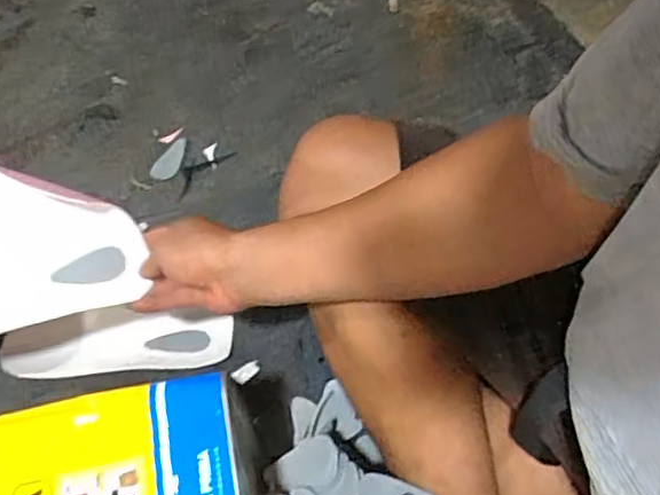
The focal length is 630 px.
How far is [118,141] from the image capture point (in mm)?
857

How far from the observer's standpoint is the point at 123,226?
21.91 inches

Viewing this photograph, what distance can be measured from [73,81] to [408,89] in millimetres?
492

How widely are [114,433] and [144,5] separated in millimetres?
785

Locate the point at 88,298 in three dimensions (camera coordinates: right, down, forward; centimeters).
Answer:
(-21.5, 4.6, 54.9)

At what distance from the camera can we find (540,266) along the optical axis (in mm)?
411

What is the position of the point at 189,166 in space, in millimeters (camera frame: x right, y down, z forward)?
(-185, -106, 818)

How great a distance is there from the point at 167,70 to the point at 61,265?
45.0 centimetres

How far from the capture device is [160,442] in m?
0.411

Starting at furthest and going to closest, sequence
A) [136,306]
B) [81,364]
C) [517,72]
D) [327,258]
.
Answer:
[517,72], [81,364], [136,306], [327,258]

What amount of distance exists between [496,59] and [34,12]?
751 millimetres

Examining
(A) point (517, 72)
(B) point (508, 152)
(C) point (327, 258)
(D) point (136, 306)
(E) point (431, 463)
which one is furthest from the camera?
(A) point (517, 72)

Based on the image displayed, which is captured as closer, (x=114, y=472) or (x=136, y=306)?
(x=114, y=472)

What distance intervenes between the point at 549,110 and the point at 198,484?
1.005ft

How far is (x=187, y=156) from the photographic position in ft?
2.703

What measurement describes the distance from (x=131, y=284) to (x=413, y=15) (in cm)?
60.9

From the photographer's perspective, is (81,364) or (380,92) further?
(380,92)

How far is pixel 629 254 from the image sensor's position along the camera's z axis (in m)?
0.342

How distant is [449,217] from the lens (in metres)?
0.410

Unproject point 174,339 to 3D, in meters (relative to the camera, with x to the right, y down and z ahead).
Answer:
(-0.169, 0.100, 0.677)

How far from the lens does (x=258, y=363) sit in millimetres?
667

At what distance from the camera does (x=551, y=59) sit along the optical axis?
0.880 m
